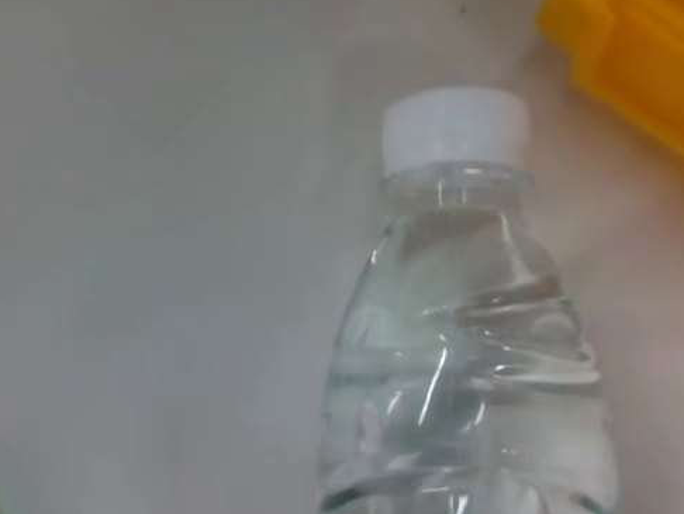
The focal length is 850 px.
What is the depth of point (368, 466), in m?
0.190
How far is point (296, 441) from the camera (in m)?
0.213
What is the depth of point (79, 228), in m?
0.228
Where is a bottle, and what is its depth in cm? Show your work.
Position in the image: (418, 471)
Edges: (339, 332), (580, 332)
Size in pixels = 580 - 339 = 241 px
Physical size ≈ 5.6 cm
Depth = focal length * physical size / size in pixels = 850 * 5.6 / 241 = 19.8 cm
